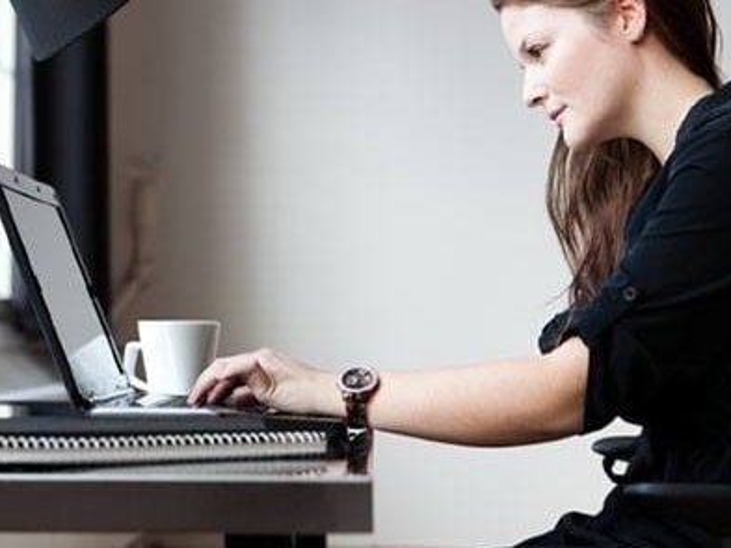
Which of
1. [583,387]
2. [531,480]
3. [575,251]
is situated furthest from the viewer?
[531,480]

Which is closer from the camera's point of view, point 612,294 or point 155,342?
point 612,294

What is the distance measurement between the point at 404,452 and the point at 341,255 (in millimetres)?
514

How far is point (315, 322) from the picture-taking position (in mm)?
3599

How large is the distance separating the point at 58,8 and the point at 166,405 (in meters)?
0.43

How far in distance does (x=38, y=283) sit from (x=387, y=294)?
220 cm

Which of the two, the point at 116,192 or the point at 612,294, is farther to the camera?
the point at 116,192

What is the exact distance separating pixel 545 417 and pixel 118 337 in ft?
8.18

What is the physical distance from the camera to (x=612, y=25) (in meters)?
1.40

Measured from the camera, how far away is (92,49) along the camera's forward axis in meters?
3.43

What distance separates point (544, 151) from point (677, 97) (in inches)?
85.1

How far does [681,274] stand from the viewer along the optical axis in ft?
4.03

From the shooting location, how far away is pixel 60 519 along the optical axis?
2.81ft

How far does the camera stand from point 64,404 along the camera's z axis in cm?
158

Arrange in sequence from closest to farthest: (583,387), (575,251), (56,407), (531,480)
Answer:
(583,387) < (56,407) < (575,251) < (531,480)

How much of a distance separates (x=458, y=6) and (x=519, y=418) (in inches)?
98.4

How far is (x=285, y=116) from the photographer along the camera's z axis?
3631 millimetres

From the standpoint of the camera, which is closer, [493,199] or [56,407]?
[56,407]

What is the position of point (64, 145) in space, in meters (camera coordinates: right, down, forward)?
(-0.71, -0.30, 3.42)

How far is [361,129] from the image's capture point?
3.61 m

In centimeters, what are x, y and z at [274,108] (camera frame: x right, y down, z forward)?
(-23, -42, 363)

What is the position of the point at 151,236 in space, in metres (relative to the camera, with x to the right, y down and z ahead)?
(-0.54, -0.09, 3.66)

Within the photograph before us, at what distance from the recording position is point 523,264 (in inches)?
141
